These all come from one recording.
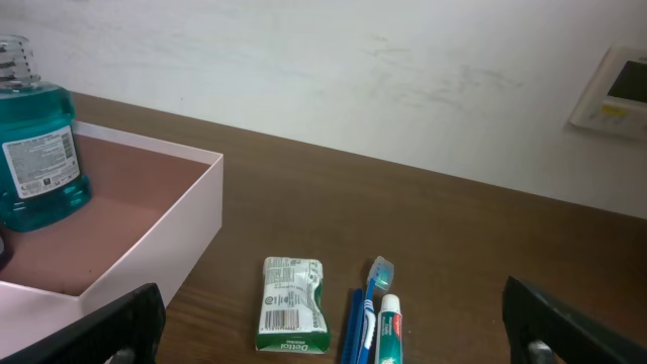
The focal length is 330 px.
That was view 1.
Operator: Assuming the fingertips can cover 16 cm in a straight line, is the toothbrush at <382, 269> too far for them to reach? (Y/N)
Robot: Y
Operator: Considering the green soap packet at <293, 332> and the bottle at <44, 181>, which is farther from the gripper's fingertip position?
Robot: bottle
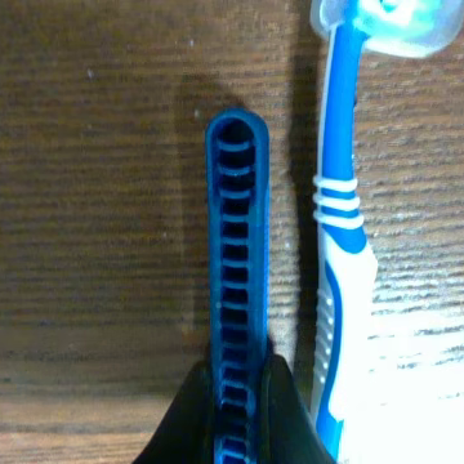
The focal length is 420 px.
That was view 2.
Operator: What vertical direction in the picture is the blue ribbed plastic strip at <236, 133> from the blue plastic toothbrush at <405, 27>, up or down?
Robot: down
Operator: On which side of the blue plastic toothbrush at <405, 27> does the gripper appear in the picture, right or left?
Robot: left
